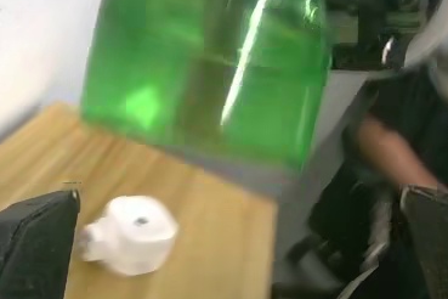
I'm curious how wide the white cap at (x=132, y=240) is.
2.6 in wide.
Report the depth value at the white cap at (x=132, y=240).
The camera is 14.6 in from the white cap at (x=132, y=240).
